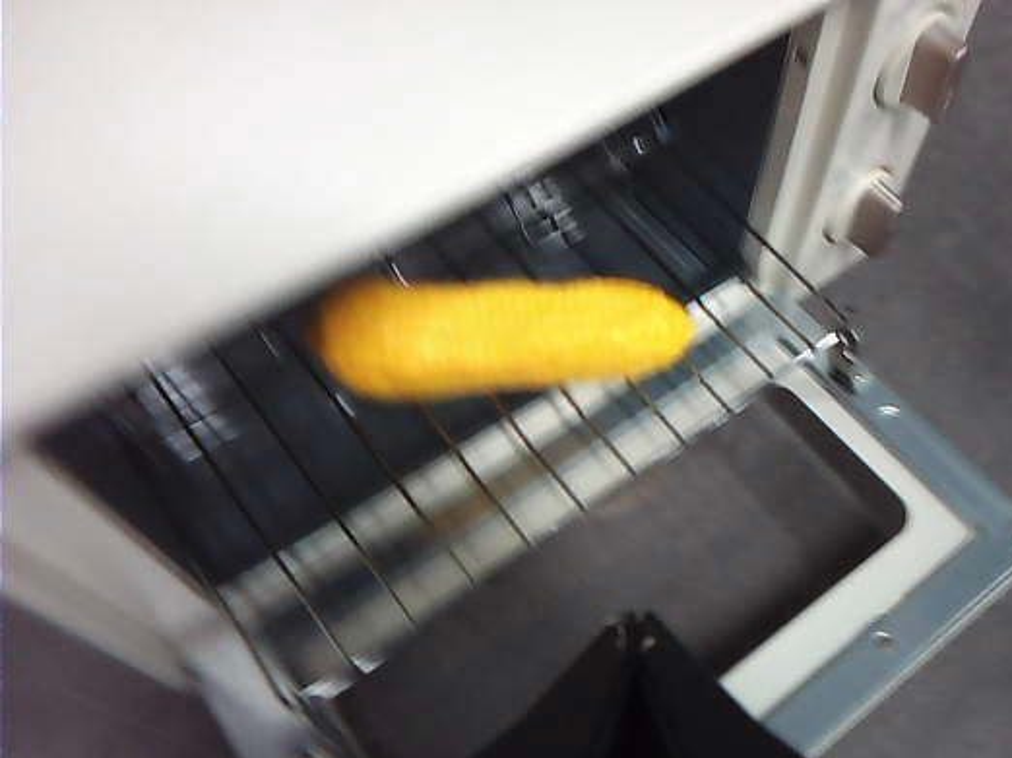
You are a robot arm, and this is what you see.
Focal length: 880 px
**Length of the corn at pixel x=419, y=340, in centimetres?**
12.7 centimetres

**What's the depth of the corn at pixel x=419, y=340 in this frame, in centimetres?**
27.7 centimetres

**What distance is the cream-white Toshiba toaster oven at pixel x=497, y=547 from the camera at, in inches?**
15.4 inches

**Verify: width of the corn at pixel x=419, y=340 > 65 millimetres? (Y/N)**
N

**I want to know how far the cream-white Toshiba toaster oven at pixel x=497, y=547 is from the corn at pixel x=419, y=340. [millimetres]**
136 millimetres

